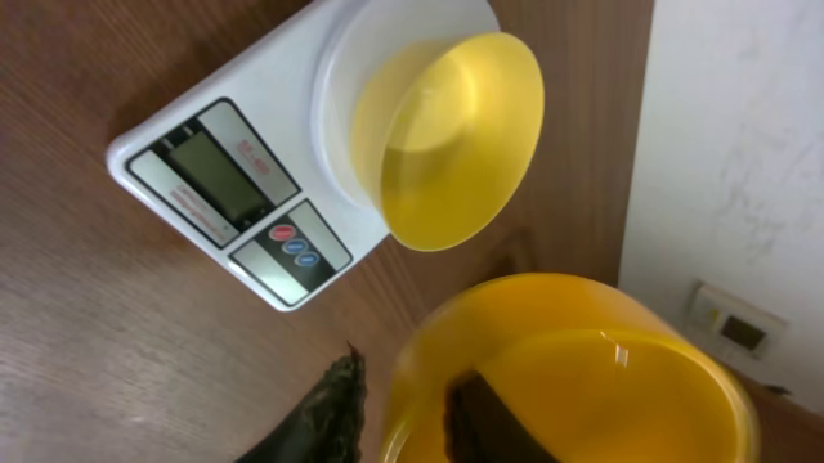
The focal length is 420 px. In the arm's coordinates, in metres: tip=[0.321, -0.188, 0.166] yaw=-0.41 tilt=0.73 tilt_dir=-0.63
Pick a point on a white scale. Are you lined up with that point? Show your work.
White scale: pixel (233, 161)
Spot straight below the gripper: (185, 156)
Offset right in the picture ≈ 0.020 m
Offset up in the picture ≈ -0.008 m
Picture right, in the arm's axes = (cos(yaw), sin(yaw)) = (cos(-0.41), sin(-0.41)) = (0.917, -0.399)
Picture up, in the arm's axes = (-sin(yaw), cos(yaw)) = (0.399, 0.917)
Move = offset right * picture right + offset up * picture up = 0.020 * (0.917, -0.399) + (-0.008) * (0.399, 0.917) = (0.015, -0.015) m
Target = tip + move = (0.321, -0.188) + (0.015, -0.015) = (0.336, -0.203) m
Length of the move = sqrt(0.015^2 + (-0.015)^2) = 0.021 m
Lined up (within 0.02 m)? 0.021 >= 0.02, so no
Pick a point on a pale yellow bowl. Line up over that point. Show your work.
Pale yellow bowl: pixel (451, 103)
Spot straight below the gripper: (185, 156)
Offset right in the picture ≈ 0.146 m
Offset up in the picture ≈ 0.002 m
Picture right, in the arm's axes = (cos(yaw), sin(yaw)) = (cos(-0.41), sin(-0.41)) = (0.917, -0.399)
Picture up, in the arm's axes = (-sin(yaw), cos(yaw)) = (0.399, 0.917)
Move = offset right * picture right + offset up * picture up = 0.146 * (0.917, -0.399) + 0.002 * (0.399, 0.917) = (0.135, -0.056) m
Target = tip + move = (0.321, -0.188) + (0.135, -0.056) = (0.456, -0.244) m
Length of the move = sqrt(0.135^2 + (-0.056)^2) = 0.146 m
Lined up before the move (within 0.02 m)? 0.146 >= 0.02, so no
